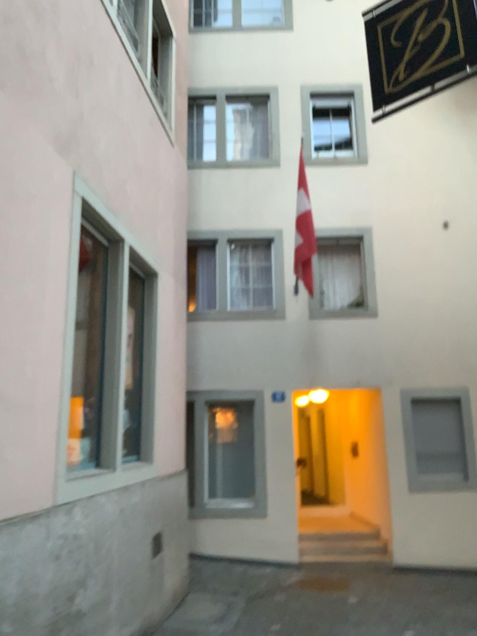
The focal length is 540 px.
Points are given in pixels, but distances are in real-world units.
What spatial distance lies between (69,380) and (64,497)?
45.9 inches

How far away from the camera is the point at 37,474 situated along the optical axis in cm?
319

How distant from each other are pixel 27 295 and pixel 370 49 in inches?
90.0

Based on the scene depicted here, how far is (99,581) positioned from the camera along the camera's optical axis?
13.0 ft

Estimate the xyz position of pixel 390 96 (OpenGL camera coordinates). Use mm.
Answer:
(695, 976, -2447)

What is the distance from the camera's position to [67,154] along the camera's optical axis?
381 cm

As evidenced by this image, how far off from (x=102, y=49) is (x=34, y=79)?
1.59 meters

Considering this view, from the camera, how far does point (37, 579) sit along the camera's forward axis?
121 inches

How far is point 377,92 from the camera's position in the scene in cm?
246

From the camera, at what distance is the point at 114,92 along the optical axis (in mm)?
4988

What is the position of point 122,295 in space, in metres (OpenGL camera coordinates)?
(-1.04, 0.14, -4.81)

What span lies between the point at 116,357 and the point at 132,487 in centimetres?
116

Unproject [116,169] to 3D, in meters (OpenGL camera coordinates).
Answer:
(-1.11, 1.30, -4.92)

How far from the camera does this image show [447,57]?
2.26m

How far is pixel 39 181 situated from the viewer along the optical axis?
3.36 m

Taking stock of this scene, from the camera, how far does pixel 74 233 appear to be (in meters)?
3.81
